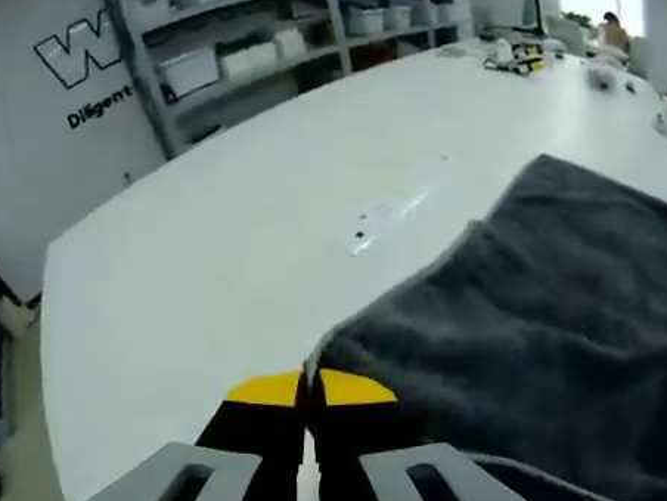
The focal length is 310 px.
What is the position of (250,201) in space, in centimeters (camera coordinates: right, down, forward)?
(-13.5, -7.9, 49.2)

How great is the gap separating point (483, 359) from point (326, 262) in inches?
8.05

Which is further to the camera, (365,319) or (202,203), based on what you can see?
(202,203)

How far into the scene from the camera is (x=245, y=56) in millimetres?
1933

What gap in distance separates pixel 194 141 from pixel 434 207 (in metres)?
2.239

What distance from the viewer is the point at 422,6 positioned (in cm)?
274.4

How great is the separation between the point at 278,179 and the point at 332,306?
11.60 inches

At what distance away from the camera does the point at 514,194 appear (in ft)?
1.256

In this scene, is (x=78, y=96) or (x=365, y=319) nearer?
(x=365, y=319)

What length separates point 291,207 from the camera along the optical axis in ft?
1.501

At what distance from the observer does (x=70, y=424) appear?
0.736 ft

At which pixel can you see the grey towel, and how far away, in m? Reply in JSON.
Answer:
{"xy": [564, 308], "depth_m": 0.240}

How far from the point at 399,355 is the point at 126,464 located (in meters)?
0.286

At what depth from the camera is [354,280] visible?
338mm

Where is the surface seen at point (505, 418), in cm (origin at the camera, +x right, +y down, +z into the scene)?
(13.8, 13.3, 19.4)

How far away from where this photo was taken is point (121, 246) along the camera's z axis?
47.2 cm

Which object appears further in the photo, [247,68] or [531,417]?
[247,68]

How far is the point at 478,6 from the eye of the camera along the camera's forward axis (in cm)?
362.4
